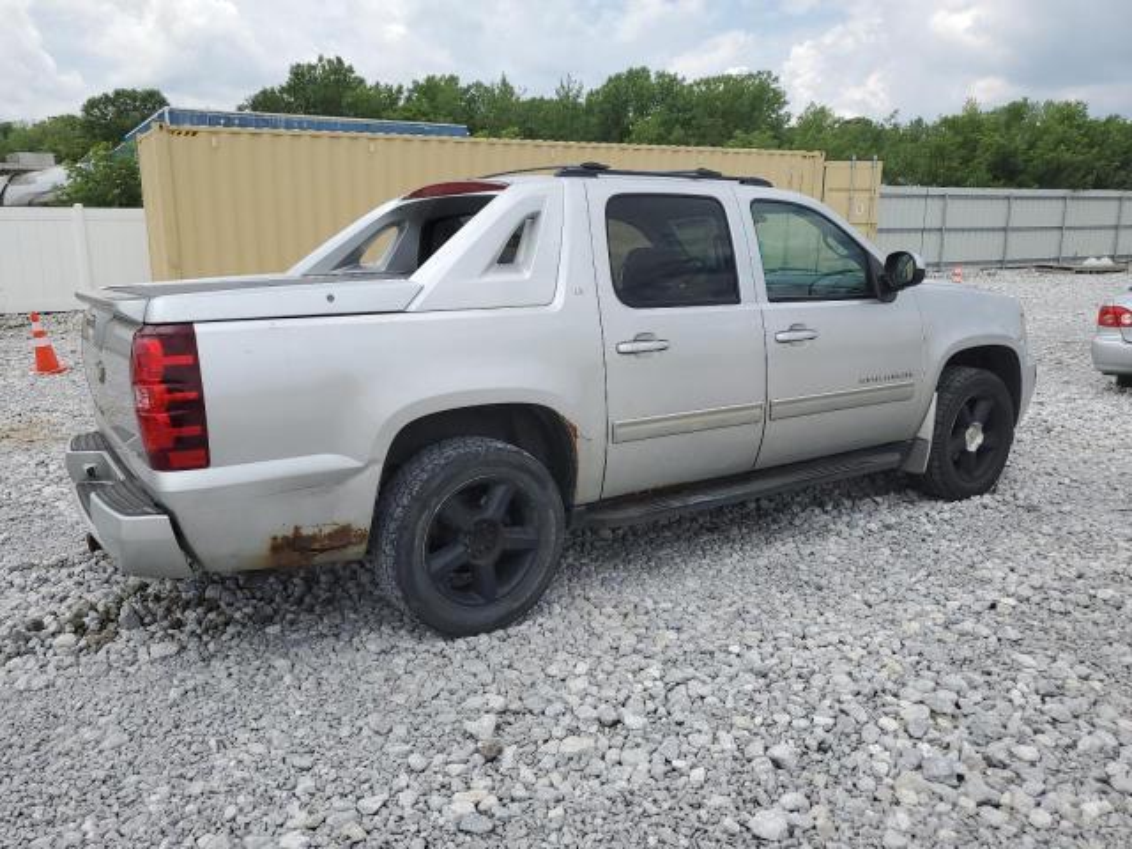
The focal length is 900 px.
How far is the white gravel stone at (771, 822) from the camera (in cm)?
245.5
